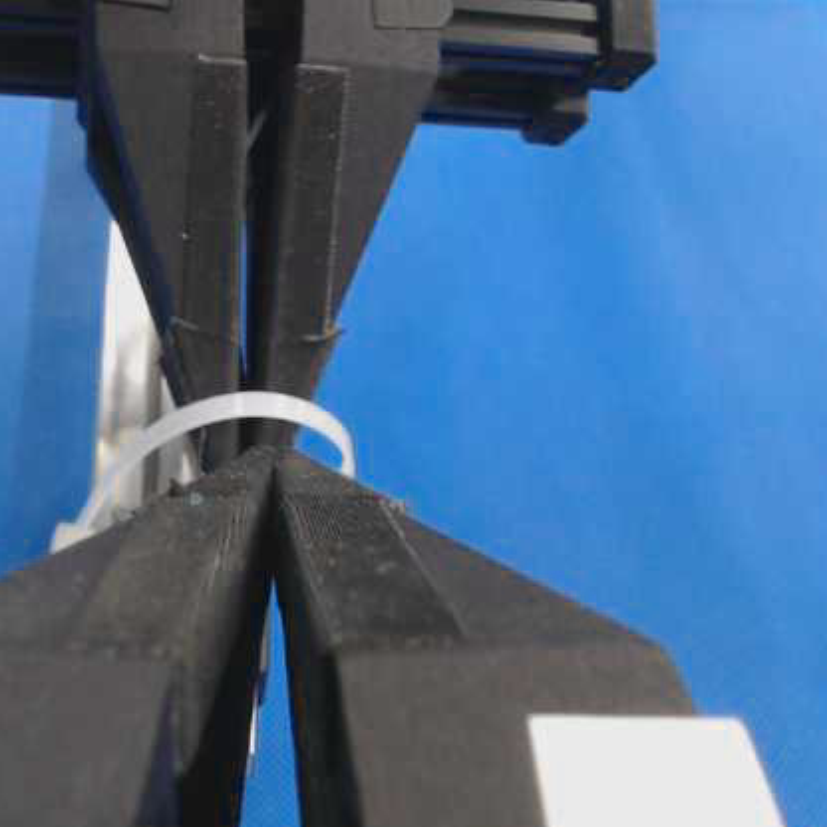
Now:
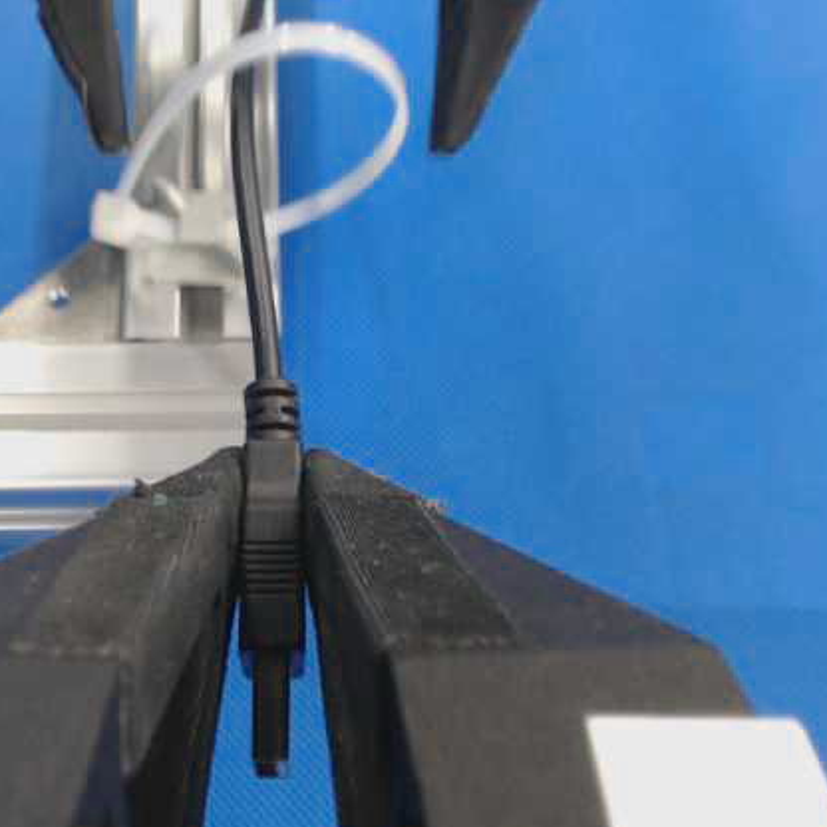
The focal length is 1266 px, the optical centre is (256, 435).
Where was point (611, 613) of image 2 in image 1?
on the gripper
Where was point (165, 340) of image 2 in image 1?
hidden
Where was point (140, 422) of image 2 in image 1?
hidden
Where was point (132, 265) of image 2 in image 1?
hidden
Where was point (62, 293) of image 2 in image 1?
hidden
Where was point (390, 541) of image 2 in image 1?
on the gripper
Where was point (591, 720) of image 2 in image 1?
on the gripper
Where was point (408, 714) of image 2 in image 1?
on the gripper
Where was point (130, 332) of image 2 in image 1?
hidden
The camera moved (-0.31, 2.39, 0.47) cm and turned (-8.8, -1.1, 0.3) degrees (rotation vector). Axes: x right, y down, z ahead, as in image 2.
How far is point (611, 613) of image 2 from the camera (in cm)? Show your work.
Match in image 1: it moves with the camera, so can't triangulate
Estimated depth: about 8.2 cm
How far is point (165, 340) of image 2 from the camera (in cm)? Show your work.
Match in image 1: hidden, so can't triangulate
Estimated depth: about 23.1 cm
